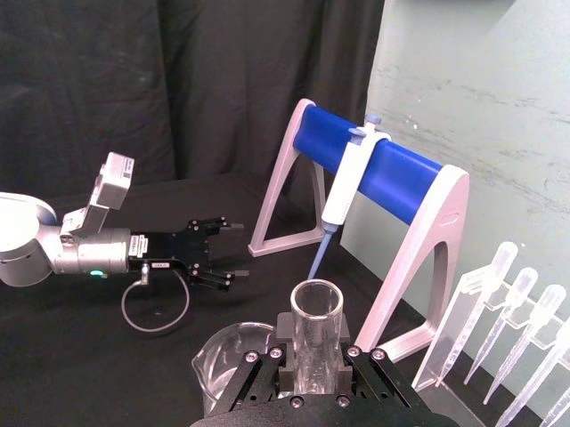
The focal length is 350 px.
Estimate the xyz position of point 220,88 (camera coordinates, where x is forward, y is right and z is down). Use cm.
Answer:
(80.5, -14.7, -29.0)

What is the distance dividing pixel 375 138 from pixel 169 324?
1.128 ft

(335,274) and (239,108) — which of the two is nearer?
(335,274)

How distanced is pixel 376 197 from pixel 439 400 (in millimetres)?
254

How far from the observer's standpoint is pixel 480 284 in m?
0.33

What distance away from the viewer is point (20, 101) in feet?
2.12

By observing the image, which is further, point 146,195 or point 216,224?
point 146,195

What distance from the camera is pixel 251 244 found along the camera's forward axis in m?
0.65

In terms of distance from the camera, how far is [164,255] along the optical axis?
0.44 meters

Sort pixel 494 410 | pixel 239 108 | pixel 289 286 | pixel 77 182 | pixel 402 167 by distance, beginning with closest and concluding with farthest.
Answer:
pixel 402 167 < pixel 494 410 < pixel 289 286 < pixel 77 182 < pixel 239 108

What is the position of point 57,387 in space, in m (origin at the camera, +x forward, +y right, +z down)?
(0.394, -0.257, 0.197)

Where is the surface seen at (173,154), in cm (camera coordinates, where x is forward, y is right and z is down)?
(83.0, -26.3, -14.3)

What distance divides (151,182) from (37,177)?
22.7cm

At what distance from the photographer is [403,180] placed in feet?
1.25

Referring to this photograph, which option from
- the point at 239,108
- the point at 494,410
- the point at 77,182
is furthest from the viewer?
the point at 239,108

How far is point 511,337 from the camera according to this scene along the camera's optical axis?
69.1 cm

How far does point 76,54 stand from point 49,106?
113 millimetres

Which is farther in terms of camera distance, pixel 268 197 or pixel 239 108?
pixel 239 108

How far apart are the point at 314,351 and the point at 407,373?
389 mm

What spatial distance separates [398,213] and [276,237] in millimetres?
352

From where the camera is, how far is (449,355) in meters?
0.38

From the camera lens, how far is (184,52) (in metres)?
0.74

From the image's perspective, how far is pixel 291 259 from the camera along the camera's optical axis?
25.25 inches
